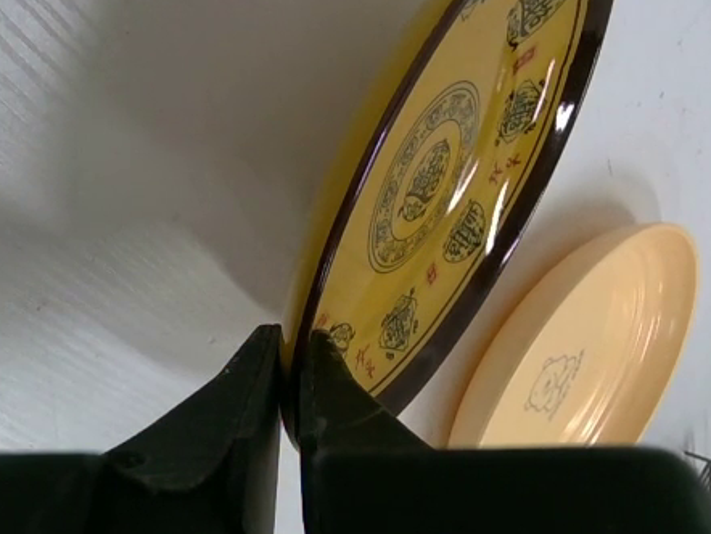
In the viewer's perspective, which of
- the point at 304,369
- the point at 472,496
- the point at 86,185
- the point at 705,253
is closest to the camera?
the point at 472,496

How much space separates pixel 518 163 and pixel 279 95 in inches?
3.40

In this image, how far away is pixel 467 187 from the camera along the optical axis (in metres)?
0.200

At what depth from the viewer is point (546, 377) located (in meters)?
0.325

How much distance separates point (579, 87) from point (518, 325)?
0.098 m

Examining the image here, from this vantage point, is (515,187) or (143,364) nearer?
(143,364)

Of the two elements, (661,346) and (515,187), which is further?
(661,346)

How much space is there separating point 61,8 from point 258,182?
0.208 ft

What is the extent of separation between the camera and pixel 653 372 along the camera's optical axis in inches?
15.18

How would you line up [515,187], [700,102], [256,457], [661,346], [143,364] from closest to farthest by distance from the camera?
[256,457], [143,364], [515,187], [700,102], [661,346]

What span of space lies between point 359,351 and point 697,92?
0.246 m

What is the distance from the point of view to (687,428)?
582 millimetres

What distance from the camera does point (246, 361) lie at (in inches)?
4.57

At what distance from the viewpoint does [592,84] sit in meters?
0.257

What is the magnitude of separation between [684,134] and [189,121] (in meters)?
0.284

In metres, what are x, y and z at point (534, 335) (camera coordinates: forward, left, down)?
(0.248, -0.069, 0.026)

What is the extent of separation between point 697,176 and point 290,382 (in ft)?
1.075

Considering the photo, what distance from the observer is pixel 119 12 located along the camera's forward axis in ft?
0.416

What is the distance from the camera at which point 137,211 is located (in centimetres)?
14.6

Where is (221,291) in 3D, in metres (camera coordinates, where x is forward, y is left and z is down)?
(0.172, 0.037, 0.007)

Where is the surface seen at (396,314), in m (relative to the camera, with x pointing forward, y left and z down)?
(0.200, -0.013, 0.015)

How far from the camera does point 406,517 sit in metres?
0.032

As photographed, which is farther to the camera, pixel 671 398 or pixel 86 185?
pixel 671 398
